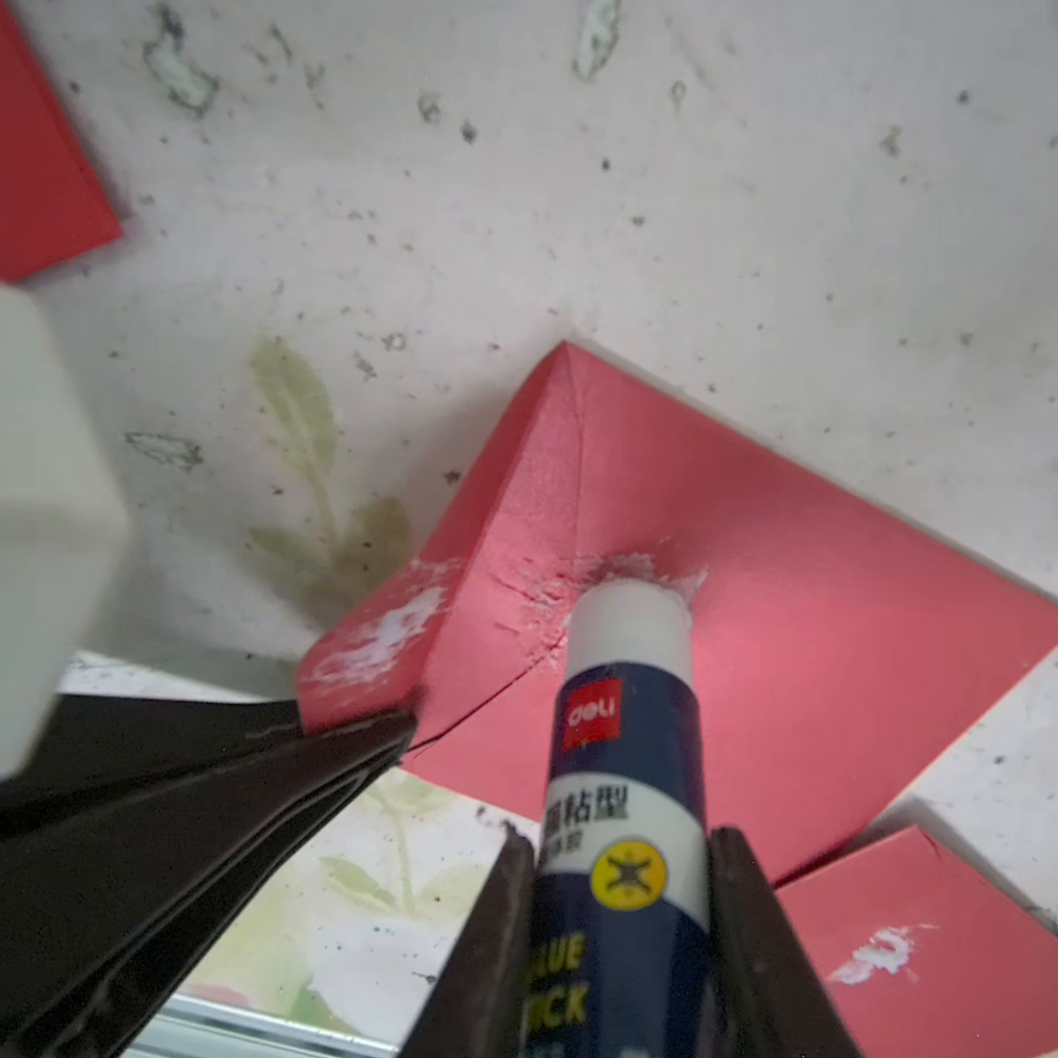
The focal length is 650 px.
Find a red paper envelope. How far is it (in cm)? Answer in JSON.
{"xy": [862, 640], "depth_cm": 13.2}
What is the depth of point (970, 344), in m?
0.10
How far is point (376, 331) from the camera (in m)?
0.11
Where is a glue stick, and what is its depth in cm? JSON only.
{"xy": [618, 968], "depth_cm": 7.2}
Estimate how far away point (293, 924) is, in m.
0.20
